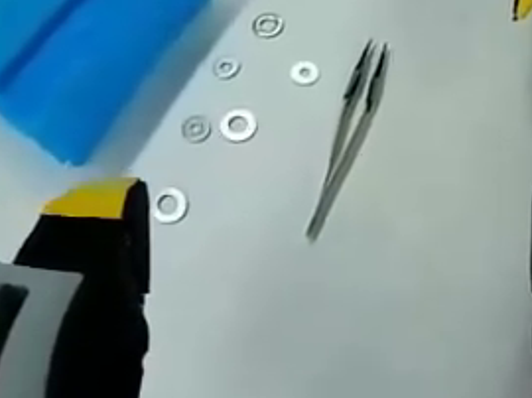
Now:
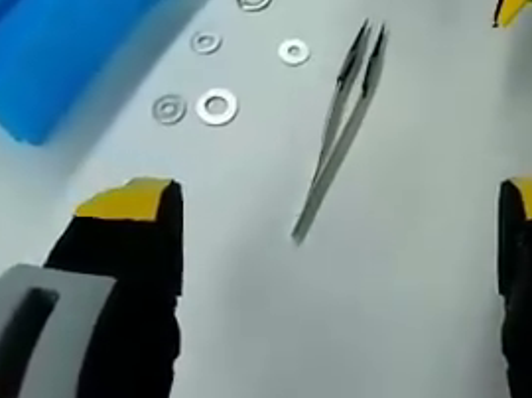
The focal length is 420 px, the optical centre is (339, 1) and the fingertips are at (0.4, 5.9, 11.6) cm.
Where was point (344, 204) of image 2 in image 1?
[355, 206]
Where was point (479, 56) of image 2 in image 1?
[481, 64]
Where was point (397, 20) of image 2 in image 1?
[399, 39]
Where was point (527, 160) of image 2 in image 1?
out of view
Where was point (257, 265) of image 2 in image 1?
[275, 265]
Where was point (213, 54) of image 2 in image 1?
[233, 78]
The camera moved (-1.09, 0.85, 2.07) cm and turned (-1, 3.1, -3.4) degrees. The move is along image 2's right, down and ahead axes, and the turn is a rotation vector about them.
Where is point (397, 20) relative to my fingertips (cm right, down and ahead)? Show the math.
Match in image 1: (399, 39)
Lens distortion: small
Without the rotation = (399, 39) rotated by (1, -3.1, 3.4) degrees = (374, 34)
Parallax in x = 374 - 397 = -23 px
Pixels from centre = 374 - 339 = 35 px
Depth = (focal length * move right - pixels from centre * move ahead) / parallax = (420 * (-1.09) - 35 * 2.07) / (-23) = (-457.8 - 72.45) / (-23) = -530.25 / (-23) = 23.1 cm
Right of the camera = (x - centre x) * depth / focal length = (397 - 339) * 23.1 / 420 = 3.2 cm
Down from the camera = (y - centre y) * depth / focal length = (20 - 1) * 23.1 / 420 = 1.0 cm
Offset = (right, down, depth) - fingertips = (3.2, 1.0, 23.1) - (0.4, 5.9, 11.6) = (2.8, -4.9, 11.5) cm
Between the fingers? no
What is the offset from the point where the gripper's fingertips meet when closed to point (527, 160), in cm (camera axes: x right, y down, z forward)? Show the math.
Match in image 1: out of view, so can't triangulate
Depth by eye: about 17.7 cm
Right of the camera: about 9.0 cm
Down from the camera: about 7.6 cm
Offset = (right, down, depth) - fingertips = (9.0, 7.6, 17.7) - (0.4, 5.9, 11.6) = (8.6, 1.7, 6.1) cm
Between the fingers? no
